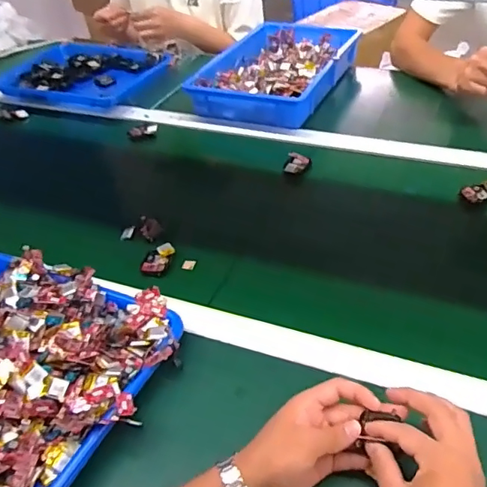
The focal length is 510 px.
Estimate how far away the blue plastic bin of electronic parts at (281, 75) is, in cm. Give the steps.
Edge pixels: (183, 90), (359, 34)
Physical size ~ 38.4 cm
Apparent size = sqrt((359 - 183)**2 + (90 - 34)**2) = 185 px
Distance = focal length * physical size / apparent size = 510 * 38.4 / 185 = 105.9 cm
